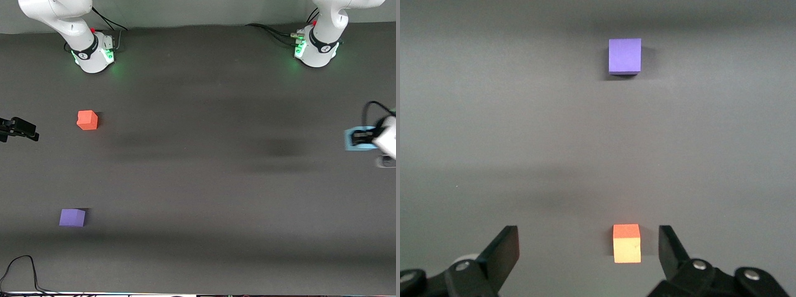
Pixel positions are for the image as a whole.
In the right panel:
In reality, the orange block at 626,243 is 63 mm wide.
Measured from the camera, the orange block at 626,243 is 542 mm away.
